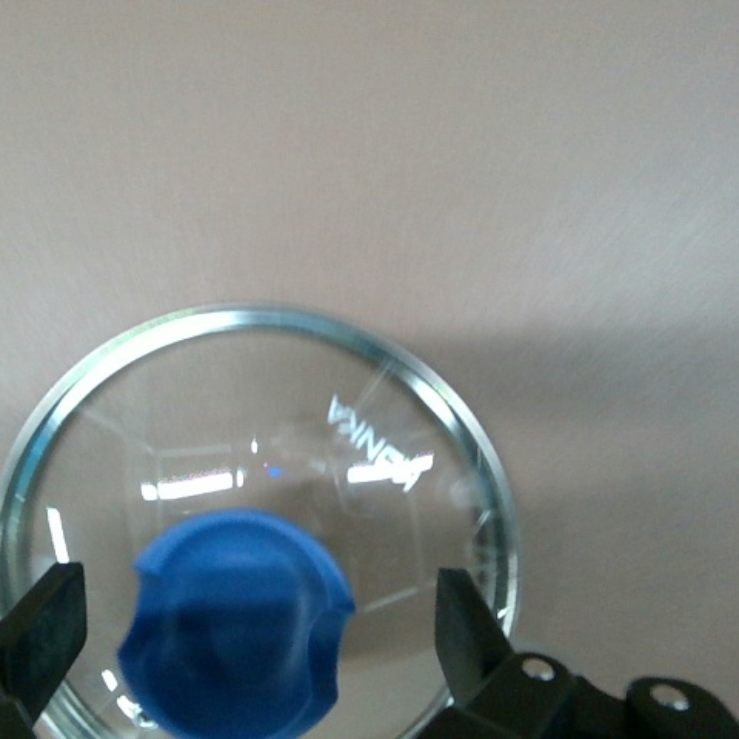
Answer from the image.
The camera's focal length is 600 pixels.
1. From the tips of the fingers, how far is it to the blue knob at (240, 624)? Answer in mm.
approx 19 millimetres
